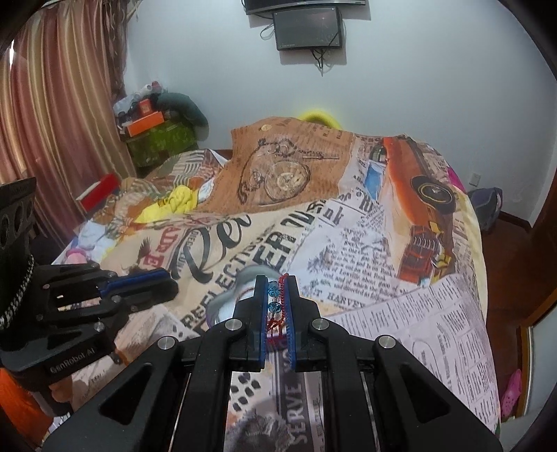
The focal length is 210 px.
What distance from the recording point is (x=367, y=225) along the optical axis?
1.224 feet

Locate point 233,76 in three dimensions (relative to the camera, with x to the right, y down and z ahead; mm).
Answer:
(-276, -1094, 1236)

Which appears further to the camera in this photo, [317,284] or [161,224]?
[161,224]

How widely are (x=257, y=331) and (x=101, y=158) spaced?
198.3cm

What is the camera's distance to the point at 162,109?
1253mm

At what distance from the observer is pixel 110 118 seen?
48.96 inches

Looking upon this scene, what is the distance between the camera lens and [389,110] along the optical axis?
103.0 centimetres

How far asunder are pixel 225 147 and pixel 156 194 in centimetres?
97.1

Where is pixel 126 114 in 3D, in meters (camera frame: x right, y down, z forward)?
(-1.179, -0.939, 1.270)

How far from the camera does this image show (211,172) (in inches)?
39.61

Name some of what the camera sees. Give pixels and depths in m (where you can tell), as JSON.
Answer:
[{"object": "tin", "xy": [222, 298], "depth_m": 0.221}, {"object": "screen", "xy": [308, 29]}]

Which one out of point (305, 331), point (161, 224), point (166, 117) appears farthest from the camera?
point (166, 117)

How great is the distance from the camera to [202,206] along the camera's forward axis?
0.641 metres

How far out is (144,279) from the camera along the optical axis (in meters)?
0.134

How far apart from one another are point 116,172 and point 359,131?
6.312 feet

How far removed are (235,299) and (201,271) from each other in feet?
0.362

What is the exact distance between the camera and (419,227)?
41.2 cm

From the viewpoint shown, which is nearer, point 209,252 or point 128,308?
point 128,308
